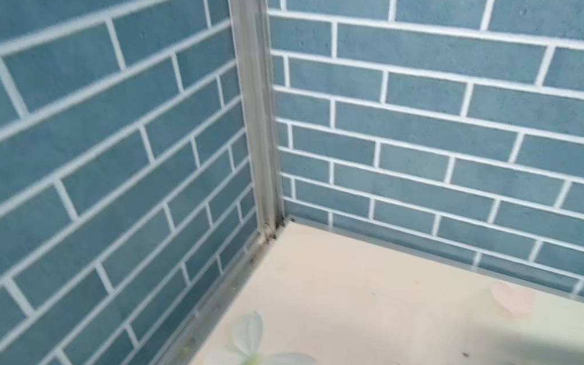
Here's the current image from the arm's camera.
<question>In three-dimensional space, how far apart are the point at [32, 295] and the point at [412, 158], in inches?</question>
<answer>~15.9 in</answer>
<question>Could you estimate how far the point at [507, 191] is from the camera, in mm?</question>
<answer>The camera is 440 mm from the point at [507, 191].</answer>
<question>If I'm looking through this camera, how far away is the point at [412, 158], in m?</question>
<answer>I'd estimate 0.476 m.</answer>
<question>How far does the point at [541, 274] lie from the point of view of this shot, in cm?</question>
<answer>Maybe 47.3 cm.</answer>
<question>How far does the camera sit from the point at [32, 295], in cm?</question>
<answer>Approximately 30.5 cm.</answer>
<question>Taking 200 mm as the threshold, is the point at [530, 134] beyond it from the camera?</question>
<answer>Yes.</answer>
